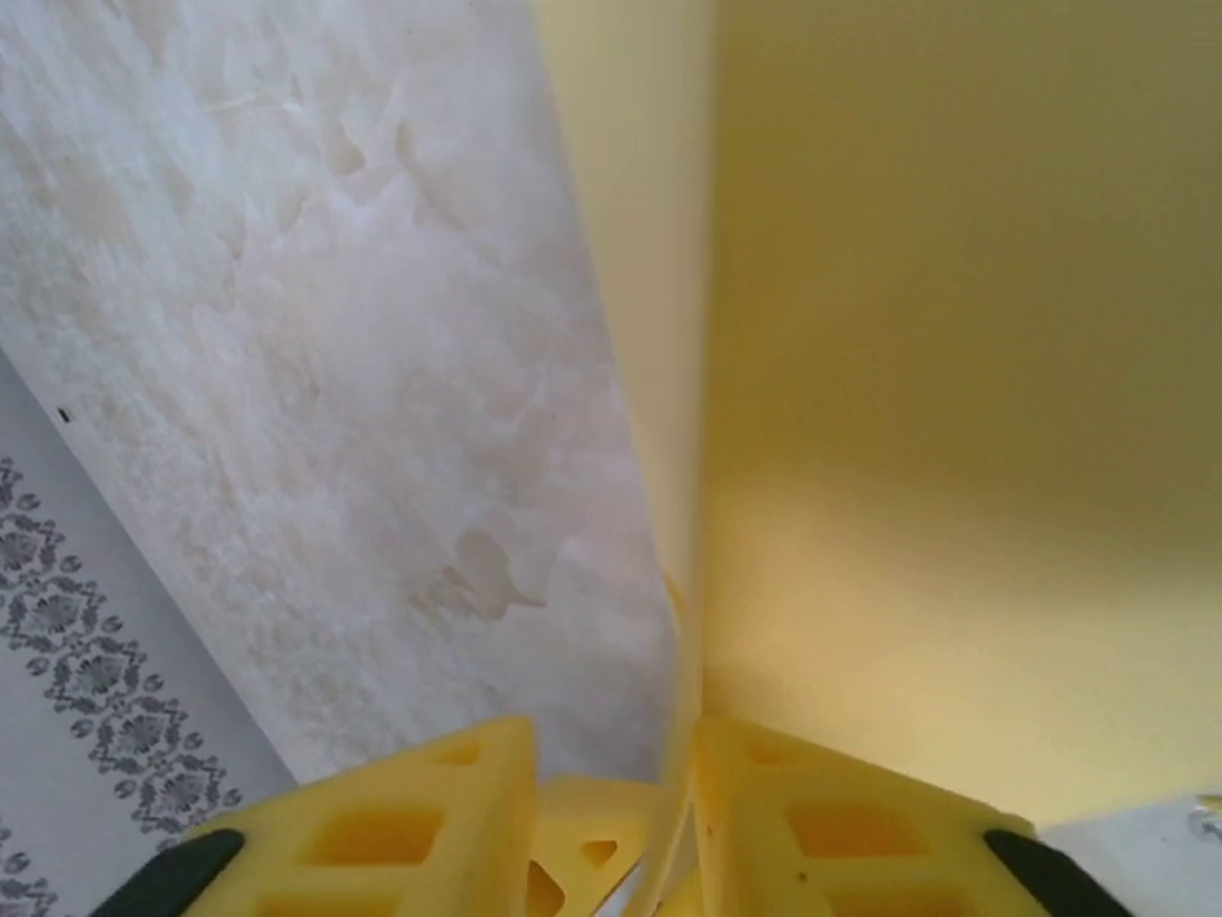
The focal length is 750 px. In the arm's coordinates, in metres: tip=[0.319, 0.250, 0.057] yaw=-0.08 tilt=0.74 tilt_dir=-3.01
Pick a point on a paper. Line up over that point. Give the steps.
Paper: pixel (917, 383)
Going straight down, the gripper lands at: (800, 568)
Offset right in the image ≈ 0.010 m
Offset up in the image ≈ 0.038 m
Image right, in the arm's axes = (cos(yaw), sin(yaw)) = (cos(-0.08), sin(-0.08)) = (0.997, -0.080)
Image up, in the arm's axes = (-sin(yaw), cos(yaw)) = (0.080, 0.997)
Move = offset right × image right + offset up × image up = 0.010 × (0.997, -0.080) + 0.038 × (0.080, 0.997) = (0.013, 0.037) m
Goal = tip + move = (0.319, 0.250) + (0.013, 0.037) = (0.332, 0.287) m
Length of the move = √(0.013² + 0.037²) = 0.039 m
Lined up before the move (within 0.02 m)? 0.039 ≥ 0.02, so no
